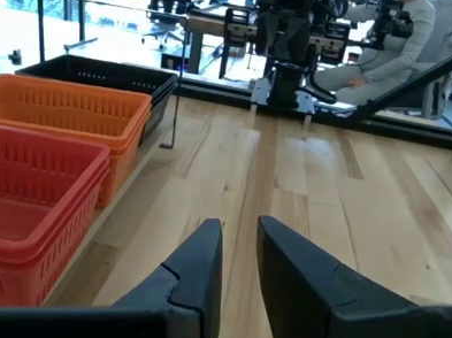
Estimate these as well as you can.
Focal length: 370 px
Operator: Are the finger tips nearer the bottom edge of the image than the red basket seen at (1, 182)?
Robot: Yes.
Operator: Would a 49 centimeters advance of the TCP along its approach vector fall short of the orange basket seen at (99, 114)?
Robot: no
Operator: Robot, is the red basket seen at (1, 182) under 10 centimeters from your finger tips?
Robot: no
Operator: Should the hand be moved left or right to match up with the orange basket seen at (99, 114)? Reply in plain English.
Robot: Aligning the TCP with the orange basket seen at (99, 114) requires a shift to the left.
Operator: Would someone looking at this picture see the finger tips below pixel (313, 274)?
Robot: No.
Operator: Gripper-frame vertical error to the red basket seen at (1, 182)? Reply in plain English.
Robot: The TCP, moving up or down in the gripper's frame to center on the red basket seen at (1, 182), needs to go 5.3 centimeters down.
